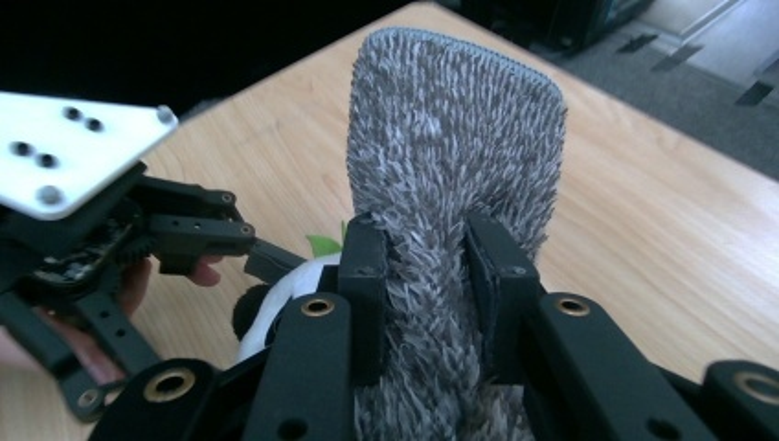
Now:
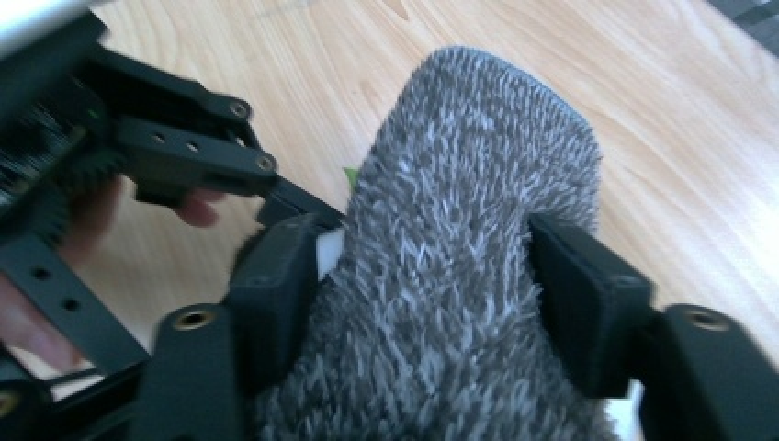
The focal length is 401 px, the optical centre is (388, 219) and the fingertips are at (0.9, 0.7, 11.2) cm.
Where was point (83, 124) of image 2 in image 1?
[130, 221]
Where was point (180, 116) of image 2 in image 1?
[189, 209]
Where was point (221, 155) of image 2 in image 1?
[216, 228]
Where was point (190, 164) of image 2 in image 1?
[196, 238]
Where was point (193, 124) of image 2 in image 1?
[198, 212]
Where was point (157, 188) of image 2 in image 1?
[175, 260]
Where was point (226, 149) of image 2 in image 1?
[220, 224]
